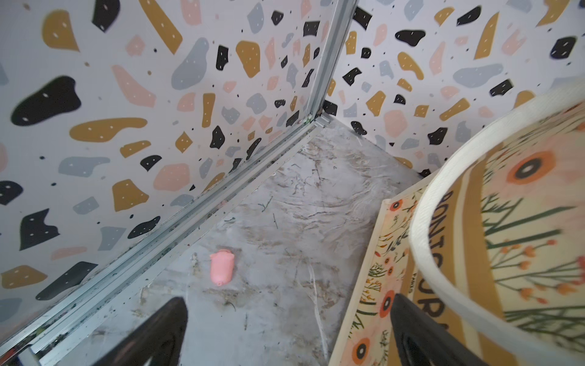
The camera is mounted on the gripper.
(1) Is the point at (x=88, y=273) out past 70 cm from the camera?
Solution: No.
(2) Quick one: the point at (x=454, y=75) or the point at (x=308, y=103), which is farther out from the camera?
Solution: point at (x=308, y=103)
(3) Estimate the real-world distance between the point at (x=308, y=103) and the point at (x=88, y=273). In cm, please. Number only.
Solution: 53.8
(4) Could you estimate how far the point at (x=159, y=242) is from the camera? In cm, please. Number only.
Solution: 32.5
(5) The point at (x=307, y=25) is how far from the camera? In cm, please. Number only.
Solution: 37.2
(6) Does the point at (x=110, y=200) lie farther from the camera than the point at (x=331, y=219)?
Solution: No.
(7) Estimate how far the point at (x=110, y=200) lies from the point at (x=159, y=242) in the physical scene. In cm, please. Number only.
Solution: 9.8
